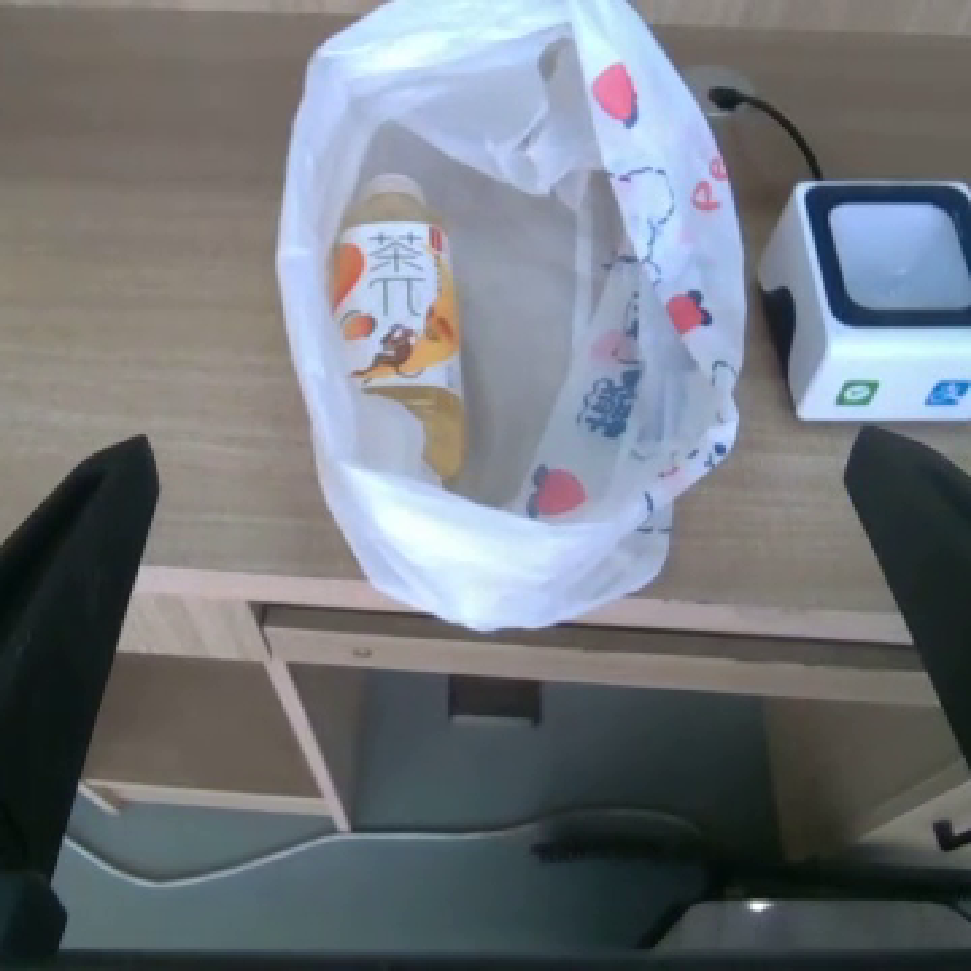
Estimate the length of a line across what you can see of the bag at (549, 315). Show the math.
Actual size ≈ 20.9 cm
Edge pixels: (287, 315), (743, 315)
Size in pixels = 743 − 287 = 456 px
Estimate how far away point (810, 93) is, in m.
0.62
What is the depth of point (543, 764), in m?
1.07
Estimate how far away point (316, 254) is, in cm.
39.7
